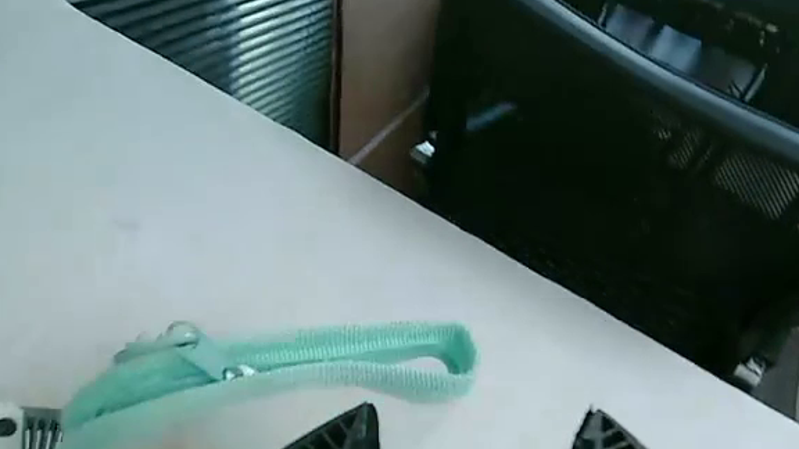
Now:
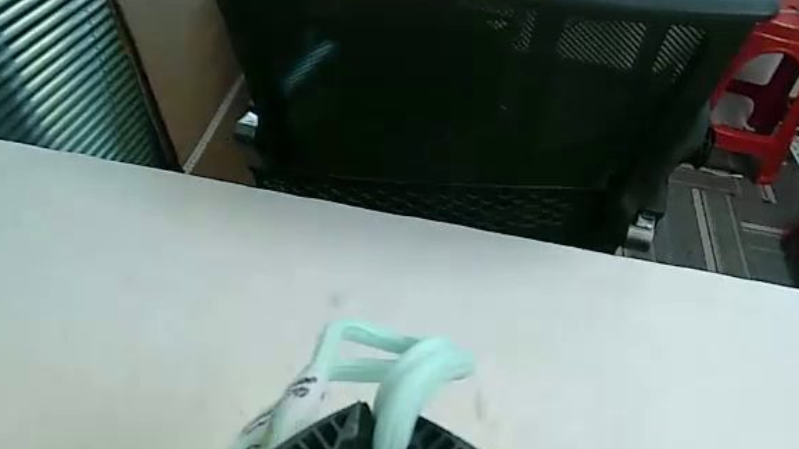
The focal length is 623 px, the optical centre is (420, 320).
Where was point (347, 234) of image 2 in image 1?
[488, 272]
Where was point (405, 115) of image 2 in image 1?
[569, 188]
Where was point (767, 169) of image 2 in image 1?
out of view
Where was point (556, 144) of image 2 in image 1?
[699, 261]
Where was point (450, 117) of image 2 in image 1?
[610, 203]
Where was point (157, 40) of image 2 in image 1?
[360, 45]
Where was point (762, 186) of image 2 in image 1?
out of view
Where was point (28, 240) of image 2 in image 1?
[228, 181]
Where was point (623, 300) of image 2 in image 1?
[719, 423]
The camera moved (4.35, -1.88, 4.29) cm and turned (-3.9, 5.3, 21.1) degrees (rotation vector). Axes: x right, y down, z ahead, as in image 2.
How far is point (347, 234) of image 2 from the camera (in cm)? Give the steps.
Same point in image 1: (488, 272)
Lens distortion: small
With the camera's turn undone = (488, 272) rotated by (3.9, -5.3, -21.1) degrees = (402, 219)
Shift in x = 402 - 347 = 55 px
Pixels from centre = 402 - 420 = -18 px
Depth = (focal length * move right - pixels from centre * move ahead) / shift = (623 * 4.35 - (-18) * 4.29) / 55 = (2710.05 - (-77.22)) / 55 = 2787.27 / 55 = 50.7 cm
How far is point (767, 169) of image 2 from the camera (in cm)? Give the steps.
Same point in image 1: out of view, so can't triangulate
Depth: about 175.1 cm
